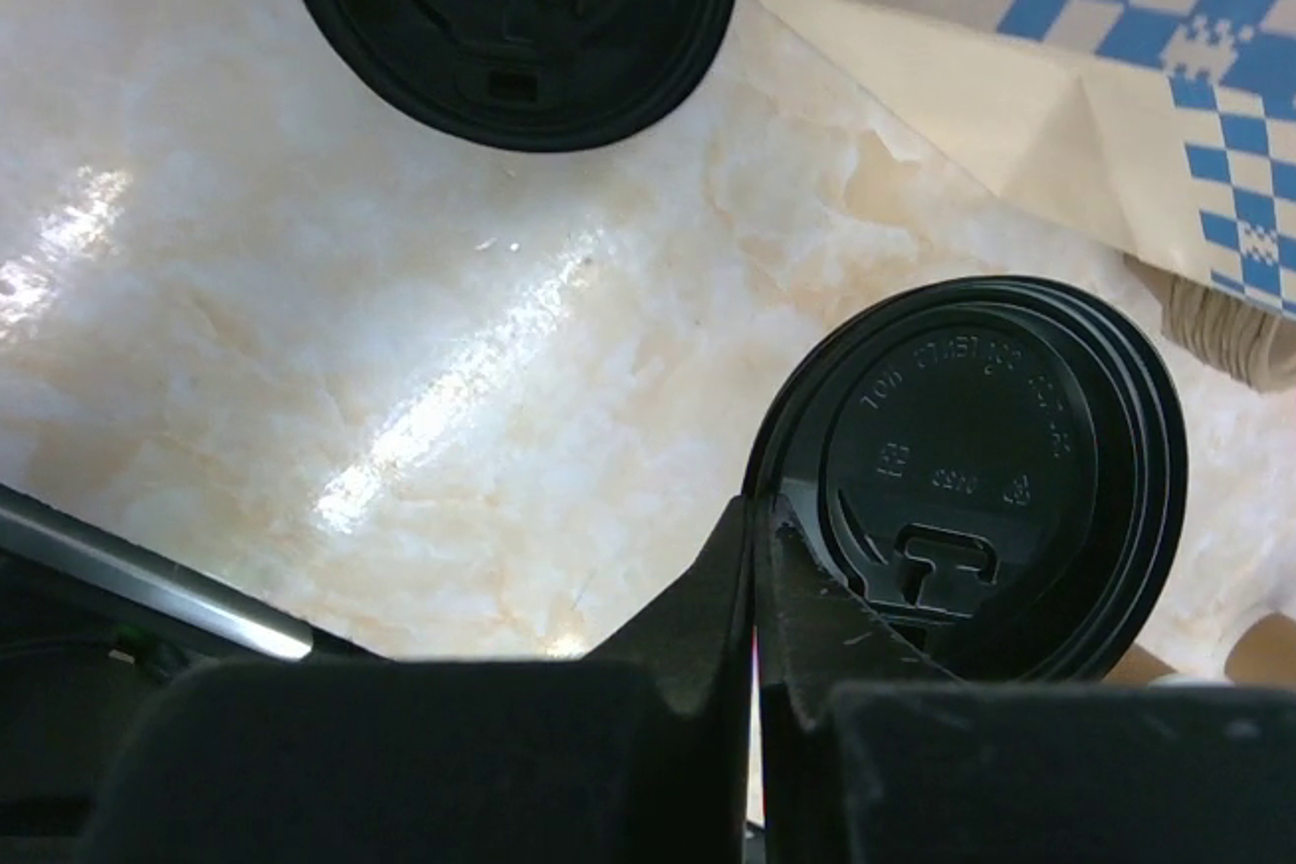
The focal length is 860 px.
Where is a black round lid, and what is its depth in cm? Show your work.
Location: (536, 36)
Opposite edges: (329, 40), (720, 40)
Span in pixels = 720 - 329 = 391 px
Physical span ~ 8.2 cm
Distance = focal length * physical span / span in pixels = 860 * 8.2 / 391 = 18.0 cm
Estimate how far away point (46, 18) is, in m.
0.18
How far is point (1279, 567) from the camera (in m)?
0.64
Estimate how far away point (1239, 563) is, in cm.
60.5
